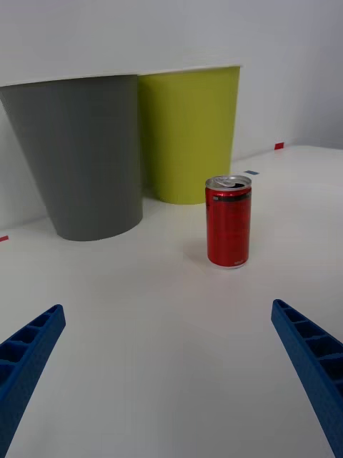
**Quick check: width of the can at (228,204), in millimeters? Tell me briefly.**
The real-world width of the can at (228,204) is close to 49 millimeters.

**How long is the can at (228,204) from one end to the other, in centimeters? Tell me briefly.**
Judging from the image, the can at (228,204) is about 11.1 centimeters long.

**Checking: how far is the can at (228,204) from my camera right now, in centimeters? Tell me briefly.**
The can at (228,204) appears at a camera distance of 30.5 centimeters.

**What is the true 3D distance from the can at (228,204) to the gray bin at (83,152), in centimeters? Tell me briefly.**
The 3D distance between the can at (228,204) and the gray bin at (83,152) comes to 20.7 centimeters.

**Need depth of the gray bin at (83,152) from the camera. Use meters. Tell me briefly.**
The estimated depth of the gray bin at (83,152) from the camera is 0.375 meters.

